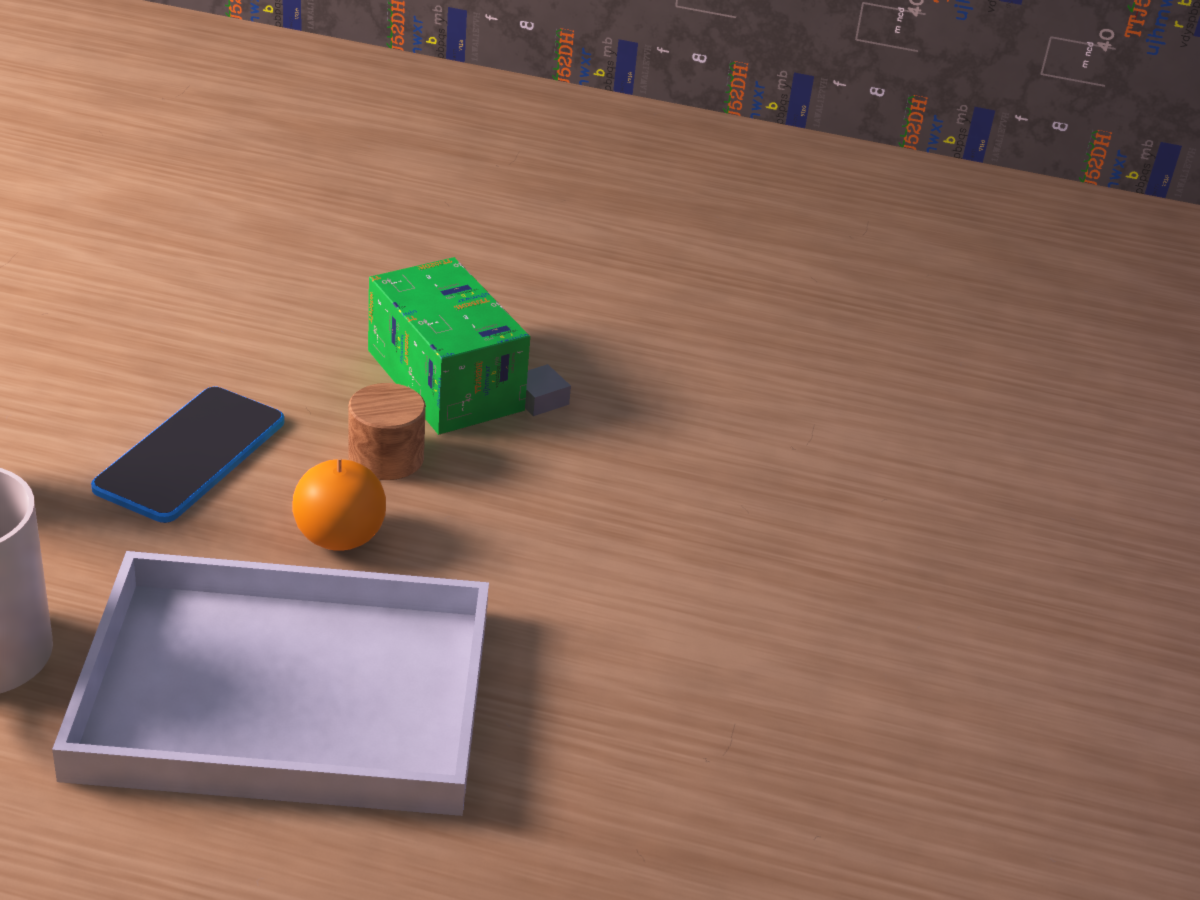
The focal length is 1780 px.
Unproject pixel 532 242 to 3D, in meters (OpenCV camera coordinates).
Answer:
(-0.058, -0.177, 1.524)

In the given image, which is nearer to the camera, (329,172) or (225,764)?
(225,764)

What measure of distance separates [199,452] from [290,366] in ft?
0.432

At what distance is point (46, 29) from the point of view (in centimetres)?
176.5

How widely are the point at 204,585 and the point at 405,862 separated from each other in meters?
0.252

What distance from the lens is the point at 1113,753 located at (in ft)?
3.609

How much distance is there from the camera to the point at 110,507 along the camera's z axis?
1201mm

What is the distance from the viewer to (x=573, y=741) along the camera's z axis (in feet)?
3.504

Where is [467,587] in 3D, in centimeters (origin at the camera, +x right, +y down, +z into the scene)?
(-8.4, 8.7, 113.0)

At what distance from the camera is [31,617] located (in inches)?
41.25

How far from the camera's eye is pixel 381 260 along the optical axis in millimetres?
1479

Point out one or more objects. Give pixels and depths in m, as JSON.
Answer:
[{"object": "phone", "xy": [188, 454], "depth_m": 1.240}, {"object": "box", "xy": [448, 343], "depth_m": 1.270}]

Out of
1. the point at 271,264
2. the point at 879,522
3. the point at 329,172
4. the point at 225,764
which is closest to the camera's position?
the point at 225,764

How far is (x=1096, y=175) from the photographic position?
1.694 meters

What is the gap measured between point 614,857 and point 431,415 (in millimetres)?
411

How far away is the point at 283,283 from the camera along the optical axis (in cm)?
143.8

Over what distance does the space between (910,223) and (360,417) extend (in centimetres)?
61.4

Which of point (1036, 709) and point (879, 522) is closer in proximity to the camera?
point (1036, 709)
